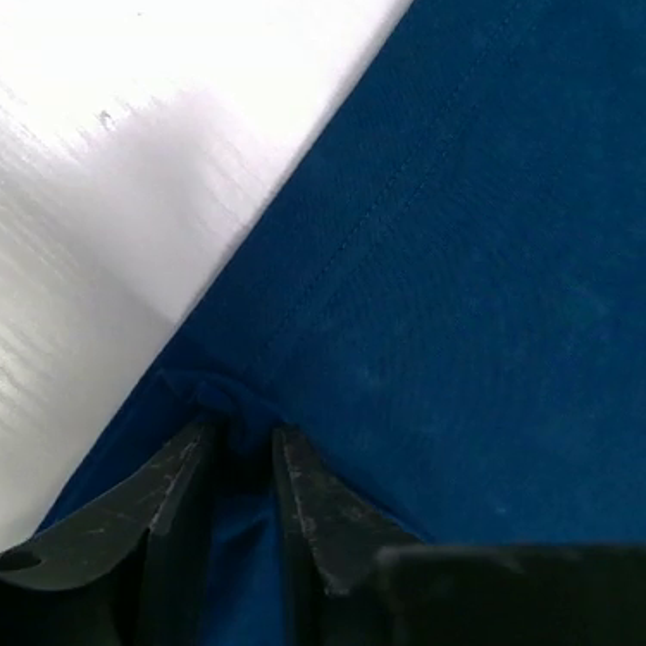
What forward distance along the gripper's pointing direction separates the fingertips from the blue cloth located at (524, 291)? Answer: 1.2 inches
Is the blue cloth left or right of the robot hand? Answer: right
